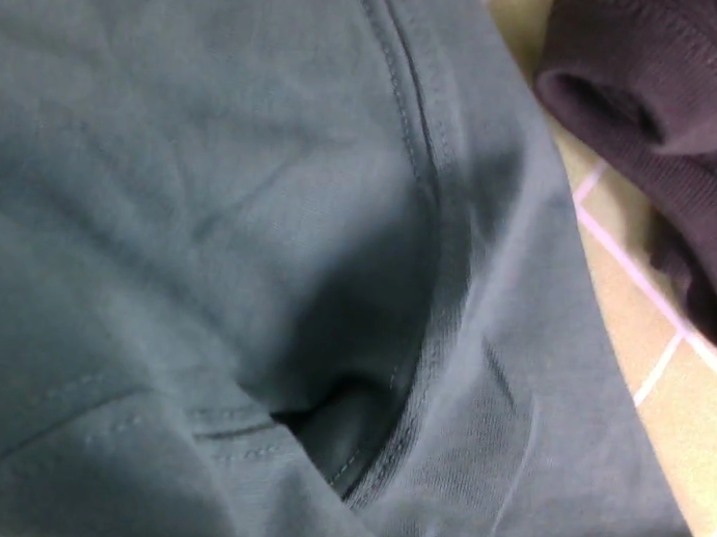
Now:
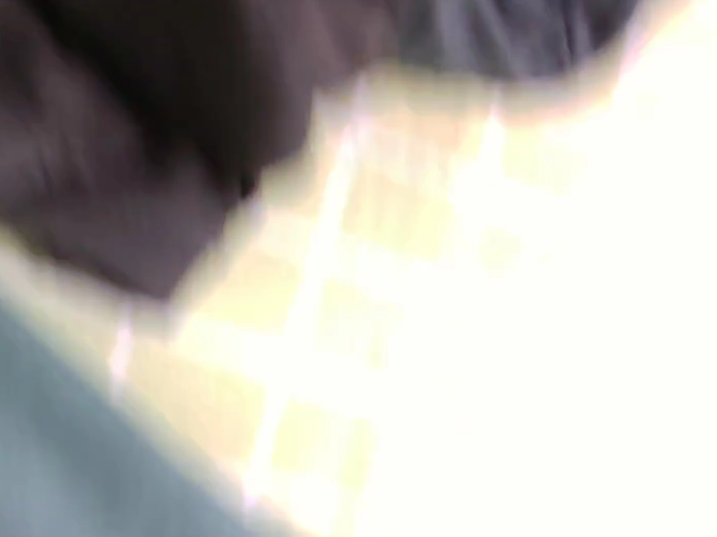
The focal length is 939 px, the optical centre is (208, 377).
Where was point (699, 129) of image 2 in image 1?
out of view
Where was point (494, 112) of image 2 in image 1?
out of view
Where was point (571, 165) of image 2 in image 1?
out of view
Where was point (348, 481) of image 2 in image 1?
out of view
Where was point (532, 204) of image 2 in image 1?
out of view
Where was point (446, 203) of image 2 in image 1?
out of view
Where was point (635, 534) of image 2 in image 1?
out of view
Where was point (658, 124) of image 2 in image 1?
out of view
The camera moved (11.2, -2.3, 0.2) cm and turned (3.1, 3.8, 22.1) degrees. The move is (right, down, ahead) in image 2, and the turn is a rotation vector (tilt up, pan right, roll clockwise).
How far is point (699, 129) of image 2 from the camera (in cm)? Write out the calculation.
In image 1: out of view, so can't triangulate
Estimated depth ≈ 33.4 cm
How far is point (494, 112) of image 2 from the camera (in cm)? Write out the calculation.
In image 1: out of view, so can't triangulate
Estimated depth ≈ 29.6 cm
